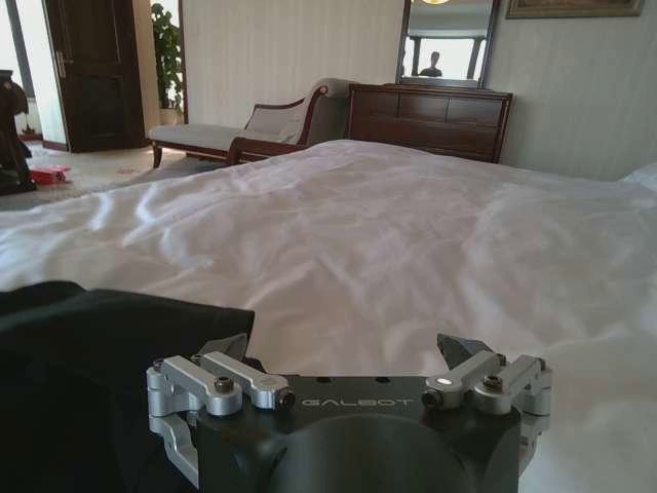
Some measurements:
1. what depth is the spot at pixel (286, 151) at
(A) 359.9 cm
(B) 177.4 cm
B
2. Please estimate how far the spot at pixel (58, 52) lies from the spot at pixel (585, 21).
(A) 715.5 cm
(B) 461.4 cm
B
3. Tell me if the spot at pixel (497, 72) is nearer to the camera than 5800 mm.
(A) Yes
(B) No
A
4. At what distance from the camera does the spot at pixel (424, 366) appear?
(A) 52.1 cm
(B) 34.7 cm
B
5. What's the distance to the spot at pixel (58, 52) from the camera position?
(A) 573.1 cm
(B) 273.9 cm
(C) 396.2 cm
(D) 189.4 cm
C
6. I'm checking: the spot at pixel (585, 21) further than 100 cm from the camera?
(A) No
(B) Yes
B
